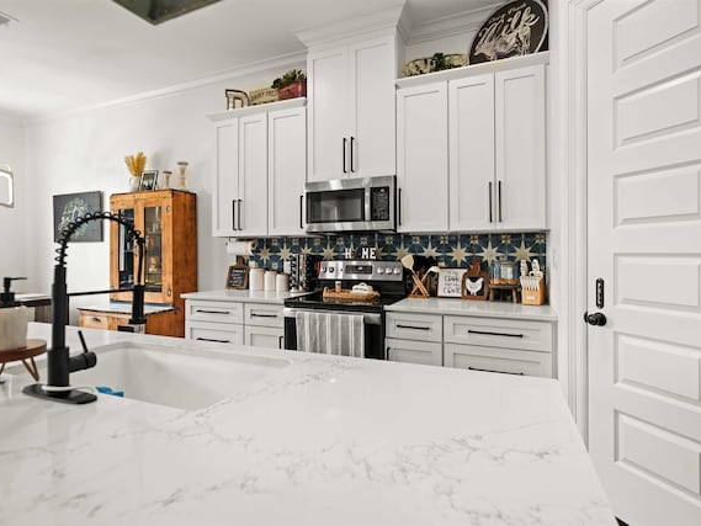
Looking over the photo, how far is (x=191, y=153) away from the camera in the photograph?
13.6ft

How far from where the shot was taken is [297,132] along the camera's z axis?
3.21 meters

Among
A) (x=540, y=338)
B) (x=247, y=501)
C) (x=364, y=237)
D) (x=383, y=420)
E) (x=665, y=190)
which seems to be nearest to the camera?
(x=247, y=501)

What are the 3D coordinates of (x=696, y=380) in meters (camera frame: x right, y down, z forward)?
(1.27, 0.43, 1.47)

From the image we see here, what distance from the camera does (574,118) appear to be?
192 centimetres

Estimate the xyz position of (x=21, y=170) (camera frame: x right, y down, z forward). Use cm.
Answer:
(-406, -114, 521)

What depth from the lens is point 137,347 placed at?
147 centimetres

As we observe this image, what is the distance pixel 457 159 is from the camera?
8.70 feet

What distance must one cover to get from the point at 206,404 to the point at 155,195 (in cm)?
303

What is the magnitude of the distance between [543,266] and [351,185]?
1.42m

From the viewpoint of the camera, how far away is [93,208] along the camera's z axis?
4.68m

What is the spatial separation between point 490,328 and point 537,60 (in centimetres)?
161

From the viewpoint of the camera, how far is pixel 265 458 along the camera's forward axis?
2.19 ft

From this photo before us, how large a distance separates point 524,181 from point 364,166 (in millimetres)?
1081

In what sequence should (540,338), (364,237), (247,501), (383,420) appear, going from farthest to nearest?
(364,237), (540,338), (383,420), (247,501)

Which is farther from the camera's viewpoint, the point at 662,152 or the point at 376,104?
the point at 376,104

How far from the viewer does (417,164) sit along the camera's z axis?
2.77 metres

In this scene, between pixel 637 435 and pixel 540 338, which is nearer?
pixel 637 435

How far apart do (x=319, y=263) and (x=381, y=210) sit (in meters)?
0.85

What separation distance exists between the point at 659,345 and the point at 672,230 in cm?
46

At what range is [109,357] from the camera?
143 centimetres

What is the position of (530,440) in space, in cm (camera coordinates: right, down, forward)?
(32, 31, 72)

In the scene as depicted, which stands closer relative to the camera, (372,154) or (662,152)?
(662,152)
